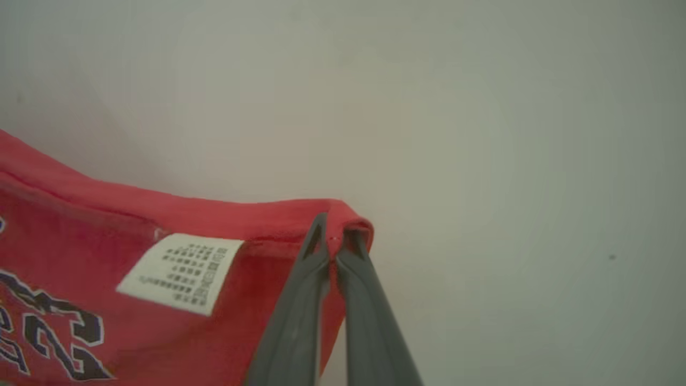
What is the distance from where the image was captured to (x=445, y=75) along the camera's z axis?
0.721ft

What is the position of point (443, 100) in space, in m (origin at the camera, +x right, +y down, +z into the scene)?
(0.087, -0.099, 0.227)

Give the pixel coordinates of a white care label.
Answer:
[180, 271]

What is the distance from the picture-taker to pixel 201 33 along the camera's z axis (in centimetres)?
23.8

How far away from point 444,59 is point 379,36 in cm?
5.8

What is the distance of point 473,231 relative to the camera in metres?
0.250

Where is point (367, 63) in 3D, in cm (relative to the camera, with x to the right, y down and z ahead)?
(2.2, -13.2, 22.7)

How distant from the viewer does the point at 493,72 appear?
21.3 centimetres

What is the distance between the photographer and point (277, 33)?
23.0cm

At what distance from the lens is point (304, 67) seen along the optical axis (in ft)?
0.778

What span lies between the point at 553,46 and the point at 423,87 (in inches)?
4.07

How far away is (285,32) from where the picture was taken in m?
0.230

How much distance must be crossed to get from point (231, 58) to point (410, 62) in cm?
16.6

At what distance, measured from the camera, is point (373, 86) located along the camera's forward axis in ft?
0.761

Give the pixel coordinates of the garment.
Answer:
(106,289)

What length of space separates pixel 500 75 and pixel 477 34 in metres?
0.038
